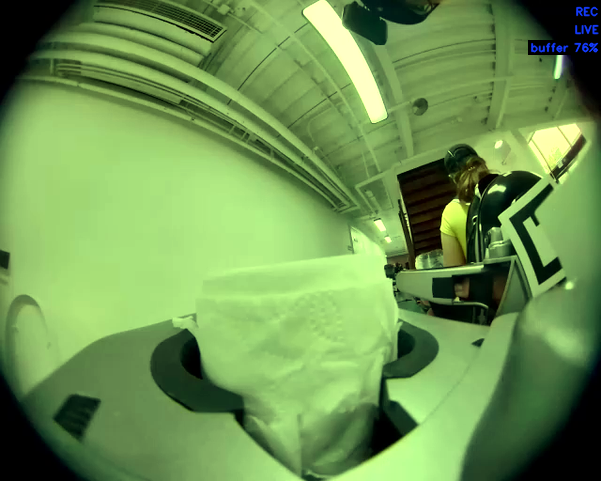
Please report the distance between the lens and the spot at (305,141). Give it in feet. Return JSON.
{"result_ft": 5.7}
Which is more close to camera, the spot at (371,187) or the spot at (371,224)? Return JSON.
{"result": "spot at (371,187)"}
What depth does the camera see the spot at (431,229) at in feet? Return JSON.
{"result_ft": 8.2}
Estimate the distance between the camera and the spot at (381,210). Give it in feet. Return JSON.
{"result_ft": 10.2}
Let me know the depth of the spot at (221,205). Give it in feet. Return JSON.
{"result_ft": 3.7}
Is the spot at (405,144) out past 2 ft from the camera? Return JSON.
{"result": true}
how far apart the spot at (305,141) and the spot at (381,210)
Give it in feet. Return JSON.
{"result_ft": 8.0}
